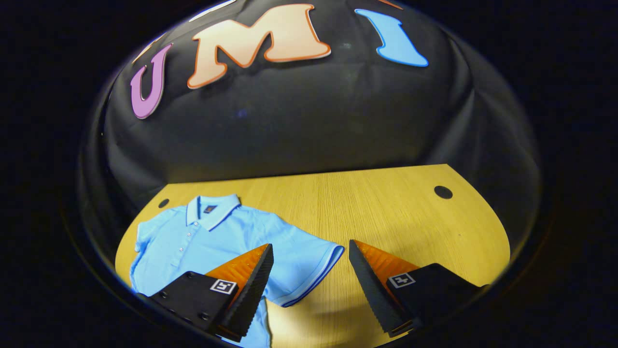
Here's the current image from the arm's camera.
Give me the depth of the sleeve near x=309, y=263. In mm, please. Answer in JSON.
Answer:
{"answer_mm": 191}
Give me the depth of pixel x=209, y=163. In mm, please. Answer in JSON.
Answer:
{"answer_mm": 390}
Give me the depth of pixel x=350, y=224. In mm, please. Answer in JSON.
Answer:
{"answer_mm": 247}
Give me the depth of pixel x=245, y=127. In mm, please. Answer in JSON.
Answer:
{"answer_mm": 334}
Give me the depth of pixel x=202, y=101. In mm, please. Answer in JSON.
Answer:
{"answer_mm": 275}
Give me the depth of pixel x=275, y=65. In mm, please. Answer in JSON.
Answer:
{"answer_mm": 249}
